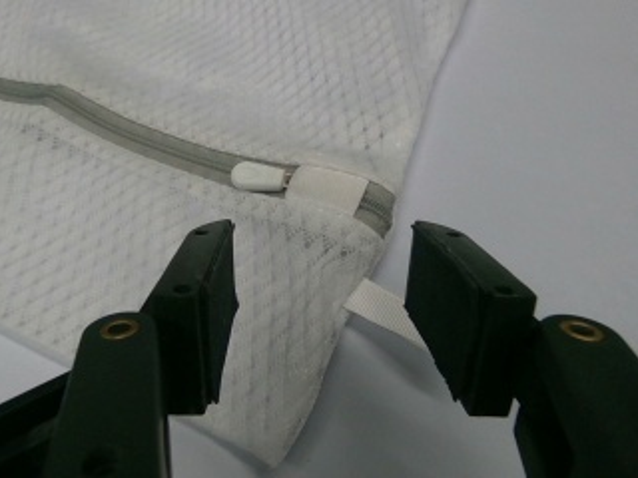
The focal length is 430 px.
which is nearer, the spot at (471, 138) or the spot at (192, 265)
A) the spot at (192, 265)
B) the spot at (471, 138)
A)
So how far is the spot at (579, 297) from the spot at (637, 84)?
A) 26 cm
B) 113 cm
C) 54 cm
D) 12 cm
D)
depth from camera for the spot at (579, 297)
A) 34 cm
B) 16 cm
B)
